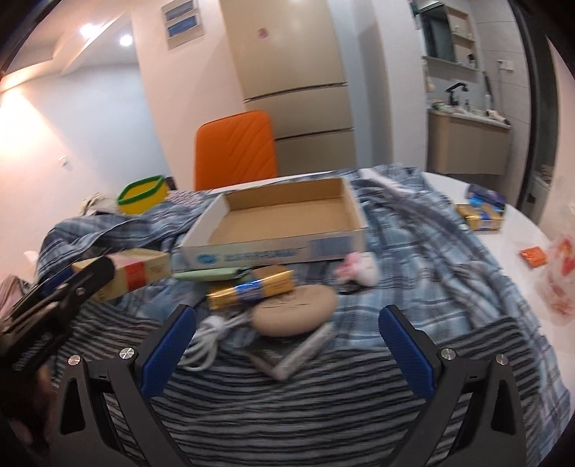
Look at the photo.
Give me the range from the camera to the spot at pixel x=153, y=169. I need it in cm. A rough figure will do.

About 287 centimetres

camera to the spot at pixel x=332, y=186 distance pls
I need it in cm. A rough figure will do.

About 39 centimetres

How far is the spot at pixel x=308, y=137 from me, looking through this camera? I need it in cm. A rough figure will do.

About 104 centimetres

